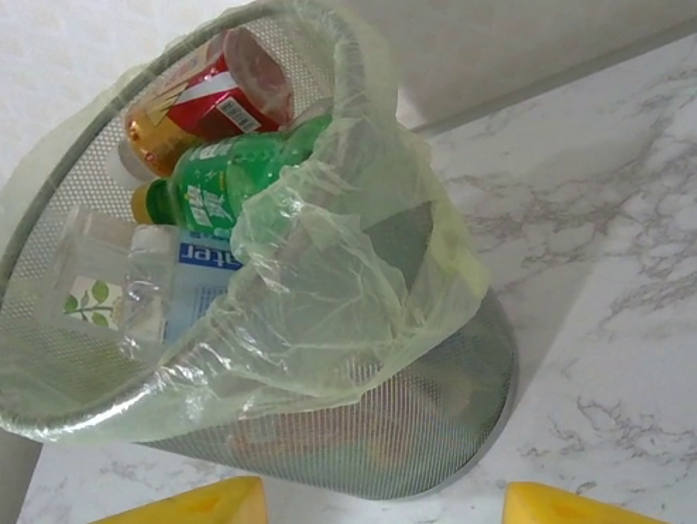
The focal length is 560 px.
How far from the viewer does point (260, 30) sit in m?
0.35

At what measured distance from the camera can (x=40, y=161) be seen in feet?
1.25

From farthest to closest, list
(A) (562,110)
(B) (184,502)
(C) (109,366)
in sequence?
(A) (562,110) > (C) (109,366) > (B) (184,502)

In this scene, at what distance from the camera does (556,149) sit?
52.3 cm

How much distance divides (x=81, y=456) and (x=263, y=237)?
62.7 centimetres

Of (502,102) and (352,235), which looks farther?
(502,102)

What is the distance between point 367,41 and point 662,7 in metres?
0.42

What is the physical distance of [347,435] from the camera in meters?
0.31

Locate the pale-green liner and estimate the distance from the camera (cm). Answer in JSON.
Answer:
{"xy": [340, 276], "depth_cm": 21.3}

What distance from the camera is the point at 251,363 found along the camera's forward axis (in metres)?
0.20

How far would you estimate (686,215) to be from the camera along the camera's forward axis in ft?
1.37

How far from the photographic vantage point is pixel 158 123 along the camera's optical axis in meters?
0.34

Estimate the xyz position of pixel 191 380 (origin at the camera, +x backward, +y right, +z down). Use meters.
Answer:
(-0.202, -0.057, 0.043)

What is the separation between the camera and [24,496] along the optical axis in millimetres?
770

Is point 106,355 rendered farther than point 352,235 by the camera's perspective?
Yes

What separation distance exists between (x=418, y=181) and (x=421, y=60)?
36.1 cm

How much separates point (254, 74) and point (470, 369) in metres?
0.22

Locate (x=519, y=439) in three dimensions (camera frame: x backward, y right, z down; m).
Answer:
(-0.400, 0.128, 0.133)
